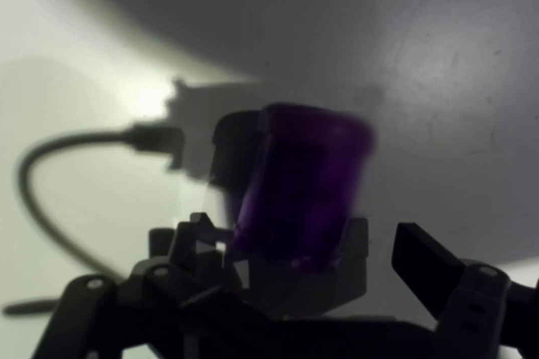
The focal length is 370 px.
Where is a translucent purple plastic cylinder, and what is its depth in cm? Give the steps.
Location: (300, 182)
Opposite edges: (284, 262), (320, 109)
Span in pixels = √((320 - 284)² + (262 - 109)²) = 157 px
Actual span ≈ 5.8 cm
Depth = focal length · actual span / span in pixels = 370 · 5.8 / 157 = 13.7 cm
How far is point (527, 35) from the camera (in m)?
0.164
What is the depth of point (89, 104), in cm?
16.9
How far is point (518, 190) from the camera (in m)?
0.178
